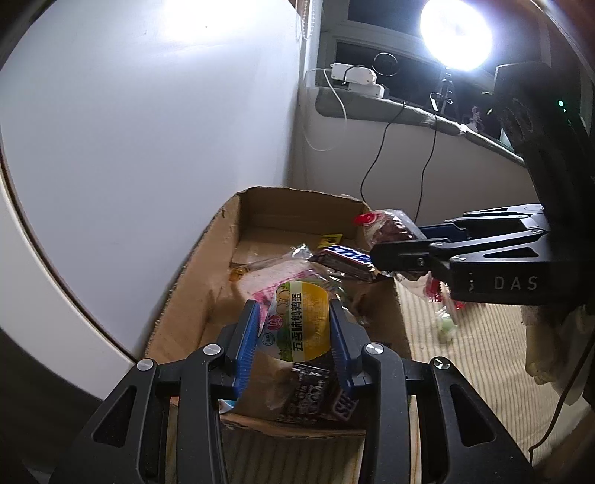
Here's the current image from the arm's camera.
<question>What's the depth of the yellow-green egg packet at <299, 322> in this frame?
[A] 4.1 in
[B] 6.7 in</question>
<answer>A</answer>
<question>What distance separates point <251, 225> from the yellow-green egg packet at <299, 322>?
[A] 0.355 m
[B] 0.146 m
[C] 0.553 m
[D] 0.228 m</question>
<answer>D</answer>
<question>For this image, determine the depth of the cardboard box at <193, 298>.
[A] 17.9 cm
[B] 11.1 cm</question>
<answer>A</answer>
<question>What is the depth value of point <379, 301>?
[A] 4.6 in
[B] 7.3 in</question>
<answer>B</answer>
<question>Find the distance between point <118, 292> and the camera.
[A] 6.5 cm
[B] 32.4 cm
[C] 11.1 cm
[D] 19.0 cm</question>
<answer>C</answer>
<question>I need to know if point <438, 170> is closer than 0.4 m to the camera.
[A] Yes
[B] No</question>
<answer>B</answer>
